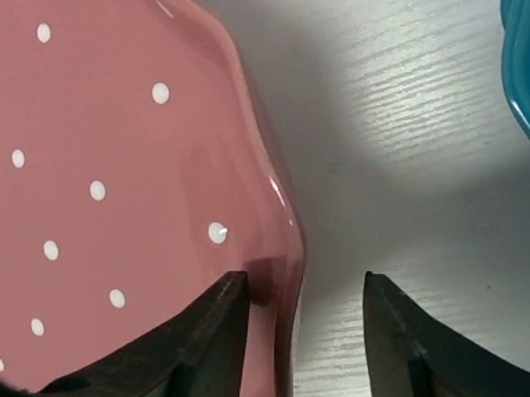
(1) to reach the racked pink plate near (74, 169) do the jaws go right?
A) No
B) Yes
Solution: A) No
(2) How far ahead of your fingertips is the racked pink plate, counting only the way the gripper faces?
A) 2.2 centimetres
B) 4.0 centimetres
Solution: B) 4.0 centimetres
